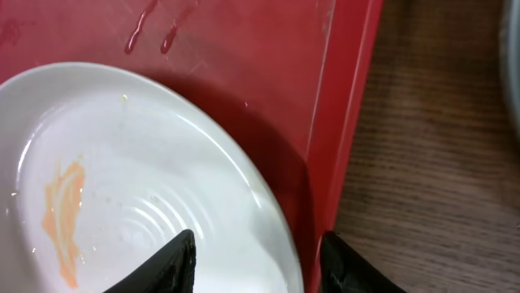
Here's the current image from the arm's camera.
jaw alignment to the white plate seen at 122,163	6.5 cm to the left, then 1.1 cm up
